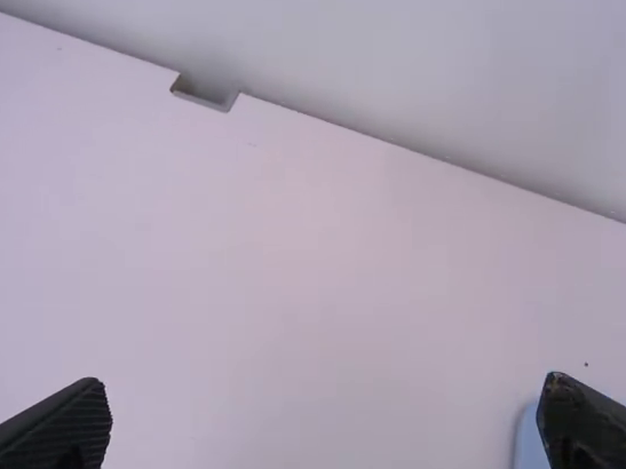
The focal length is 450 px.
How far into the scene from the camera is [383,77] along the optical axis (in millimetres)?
416

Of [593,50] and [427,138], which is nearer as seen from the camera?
[593,50]

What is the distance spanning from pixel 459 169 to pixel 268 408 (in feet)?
0.95

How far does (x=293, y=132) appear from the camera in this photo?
1.462 ft

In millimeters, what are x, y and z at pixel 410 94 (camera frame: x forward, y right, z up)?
(423, 92, 132)

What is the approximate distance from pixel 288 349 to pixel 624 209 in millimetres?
372

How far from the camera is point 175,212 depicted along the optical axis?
15.28 inches

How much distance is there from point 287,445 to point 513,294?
0.752 feet

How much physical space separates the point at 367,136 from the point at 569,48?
18.8cm

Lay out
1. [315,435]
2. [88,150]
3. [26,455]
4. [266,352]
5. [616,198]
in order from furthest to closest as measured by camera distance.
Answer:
1. [616,198]
2. [88,150]
3. [266,352]
4. [315,435]
5. [26,455]

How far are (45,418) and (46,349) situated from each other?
293mm

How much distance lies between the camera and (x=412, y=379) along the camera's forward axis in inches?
13.59

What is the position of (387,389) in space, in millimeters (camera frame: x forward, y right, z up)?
(339, 56, -118)

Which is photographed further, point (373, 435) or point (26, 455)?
point (373, 435)

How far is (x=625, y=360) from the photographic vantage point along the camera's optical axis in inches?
14.70

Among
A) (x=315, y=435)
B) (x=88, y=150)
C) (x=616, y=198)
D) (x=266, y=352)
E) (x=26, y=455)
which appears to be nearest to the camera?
(x=26, y=455)

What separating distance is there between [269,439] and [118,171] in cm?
26.1

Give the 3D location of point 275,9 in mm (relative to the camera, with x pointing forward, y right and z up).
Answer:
(395, -33, 198)

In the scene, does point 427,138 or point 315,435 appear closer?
point 315,435

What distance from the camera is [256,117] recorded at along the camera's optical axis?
0.45 m

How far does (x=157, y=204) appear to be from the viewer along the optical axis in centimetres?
38.9

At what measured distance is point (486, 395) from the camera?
34.6cm

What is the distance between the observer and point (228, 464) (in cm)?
30.3
